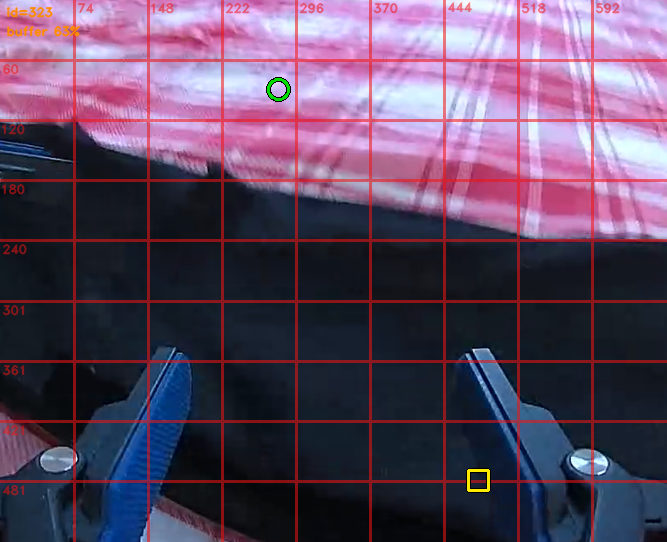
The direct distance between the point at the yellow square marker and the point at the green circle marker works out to 31.9 centimeters.
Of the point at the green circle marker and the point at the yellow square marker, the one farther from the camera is the point at the green circle marker.
